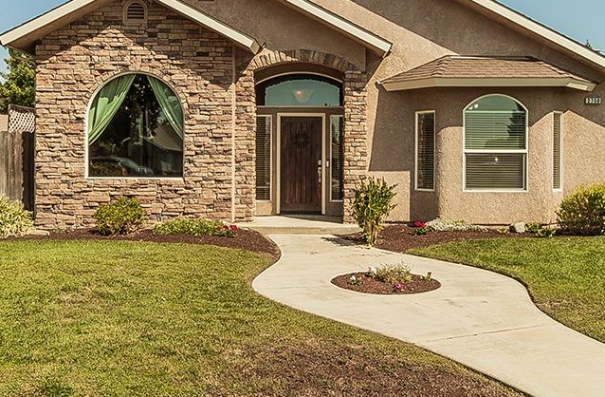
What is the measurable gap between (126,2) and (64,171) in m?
3.84

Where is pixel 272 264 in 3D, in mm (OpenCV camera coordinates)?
(-469, 1049, 9980)

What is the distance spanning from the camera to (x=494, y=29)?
1428 cm

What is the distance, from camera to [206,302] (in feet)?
23.9

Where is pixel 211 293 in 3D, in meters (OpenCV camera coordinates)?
(-1.11, 1.16, 7.73)

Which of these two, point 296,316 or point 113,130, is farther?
point 113,130

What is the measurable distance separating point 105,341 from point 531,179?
33.5ft

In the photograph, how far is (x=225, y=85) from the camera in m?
13.2

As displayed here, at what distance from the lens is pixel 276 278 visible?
884 centimetres

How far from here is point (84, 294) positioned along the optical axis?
7495 millimetres

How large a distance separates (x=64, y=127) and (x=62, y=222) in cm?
202

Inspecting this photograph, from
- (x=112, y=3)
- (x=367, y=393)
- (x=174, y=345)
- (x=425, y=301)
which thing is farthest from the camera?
(x=112, y=3)

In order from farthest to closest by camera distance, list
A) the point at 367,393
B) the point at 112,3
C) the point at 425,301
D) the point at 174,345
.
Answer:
the point at 112,3
the point at 425,301
the point at 174,345
the point at 367,393

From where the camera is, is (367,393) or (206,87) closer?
(367,393)

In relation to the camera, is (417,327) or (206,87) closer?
(417,327)

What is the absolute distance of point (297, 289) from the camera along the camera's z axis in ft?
26.9

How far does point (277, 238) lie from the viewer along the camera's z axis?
1257 centimetres

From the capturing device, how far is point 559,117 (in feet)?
43.8

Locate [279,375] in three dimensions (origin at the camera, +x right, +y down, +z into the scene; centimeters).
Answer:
(-18, 141, 500)

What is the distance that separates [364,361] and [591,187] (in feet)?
27.1

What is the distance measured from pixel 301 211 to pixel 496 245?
5.97m

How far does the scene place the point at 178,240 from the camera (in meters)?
11.6

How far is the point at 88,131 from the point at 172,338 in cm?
850
